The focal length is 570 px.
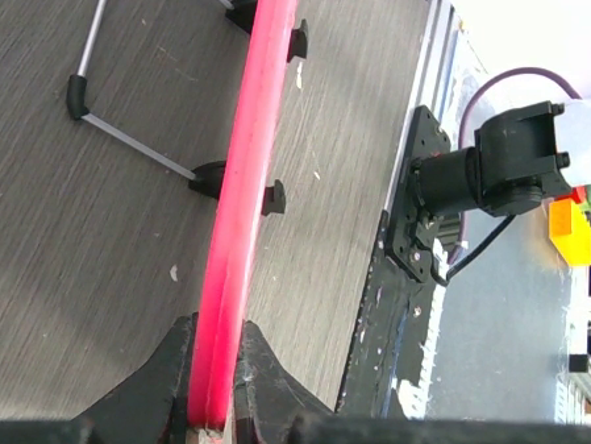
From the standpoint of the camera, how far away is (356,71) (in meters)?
0.588

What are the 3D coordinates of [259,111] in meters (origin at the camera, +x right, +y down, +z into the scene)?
(-0.007, -0.021, 0.110)

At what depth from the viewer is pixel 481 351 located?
0.686m

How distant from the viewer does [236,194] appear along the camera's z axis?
0.107 meters

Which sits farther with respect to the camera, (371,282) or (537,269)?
(537,269)

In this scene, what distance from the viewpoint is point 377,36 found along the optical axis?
63.7 cm

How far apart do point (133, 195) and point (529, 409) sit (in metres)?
0.640

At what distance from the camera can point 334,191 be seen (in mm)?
521

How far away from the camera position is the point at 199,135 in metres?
0.405

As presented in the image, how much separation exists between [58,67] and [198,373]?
0.283 m

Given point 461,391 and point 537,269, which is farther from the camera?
point 537,269

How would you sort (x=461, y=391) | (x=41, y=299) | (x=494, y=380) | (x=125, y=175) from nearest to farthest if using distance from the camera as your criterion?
(x=41, y=299) < (x=125, y=175) < (x=461, y=391) < (x=494, y=380)

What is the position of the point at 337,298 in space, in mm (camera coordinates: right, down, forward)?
(35, 66, 496)

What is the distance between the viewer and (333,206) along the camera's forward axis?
51.7 centimetres

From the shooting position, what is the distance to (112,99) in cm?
35.2

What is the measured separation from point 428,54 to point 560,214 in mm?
374

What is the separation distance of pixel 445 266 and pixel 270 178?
0.278m

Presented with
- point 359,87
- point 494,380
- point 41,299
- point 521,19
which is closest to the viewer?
point 41,299

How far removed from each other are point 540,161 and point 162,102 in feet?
1.073

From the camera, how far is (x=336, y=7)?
0.580m

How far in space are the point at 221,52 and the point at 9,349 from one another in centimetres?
27.2

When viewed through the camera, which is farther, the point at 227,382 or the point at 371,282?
the point at 371,282

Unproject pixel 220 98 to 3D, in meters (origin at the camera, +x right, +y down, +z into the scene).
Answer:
(-0.057, -0.092, 0.428)
